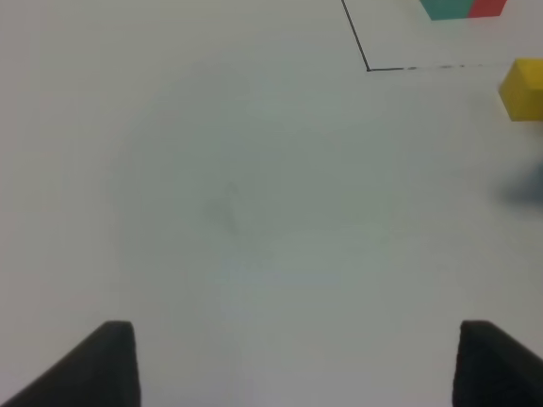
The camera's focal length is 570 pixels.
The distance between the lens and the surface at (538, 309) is 38.9 centimetres.
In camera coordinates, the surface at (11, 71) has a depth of 49.0 centimetres.
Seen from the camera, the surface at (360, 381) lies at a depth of 35.0 centimetres.
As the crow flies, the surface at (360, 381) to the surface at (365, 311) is 4.7 centimetres.
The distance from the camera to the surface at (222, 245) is 40.2 centimetres.
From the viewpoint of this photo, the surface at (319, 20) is 56.6 centimetres away.
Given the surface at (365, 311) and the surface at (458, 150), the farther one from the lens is the surface at (458, 150).
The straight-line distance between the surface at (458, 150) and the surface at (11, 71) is 38.0 centimetres.
